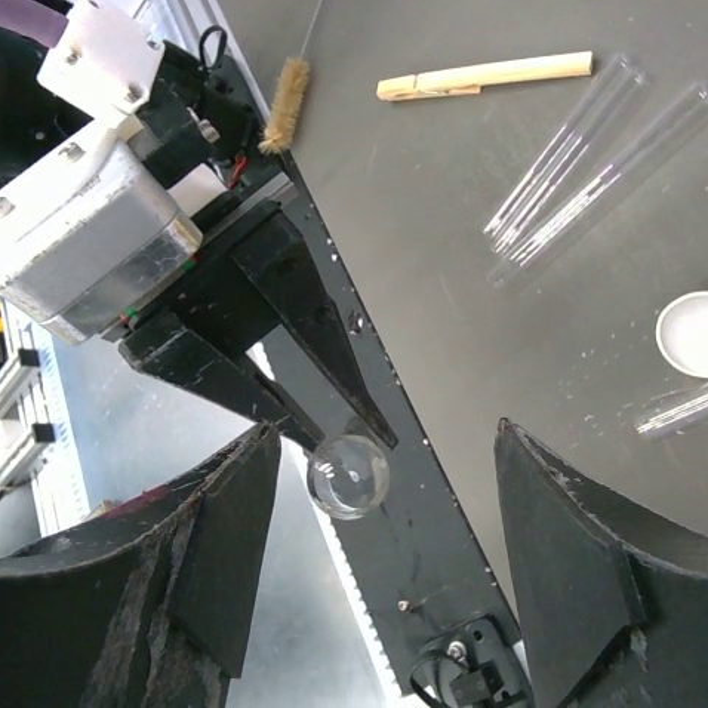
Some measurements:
**With pixel rows counted downward from the top edge, which has the smaller row number, the wooden stick at column 452, row 82 or the small white round disc at column 705, row 331?
(A) the small white round disc (B) the wooden stick**
(B)

**Making a two-panel strip of the wooden stick at column 452, row 82 and the small white round disc at column 705, row 331 arranged as they are in the photo, which panel goes on the left, the wooden stick at column 452, row 82 or the small white round disc at column 705, row 331?
(A) the small white round disc (B) the wooden stick**
(B)

**In the camera image, which way does the gripper travel when it goes straight from the small white round disc at column 705, row 331 over to the wooden stick at column 452, row 82: left or right?
(A) right (B) left**
(B)

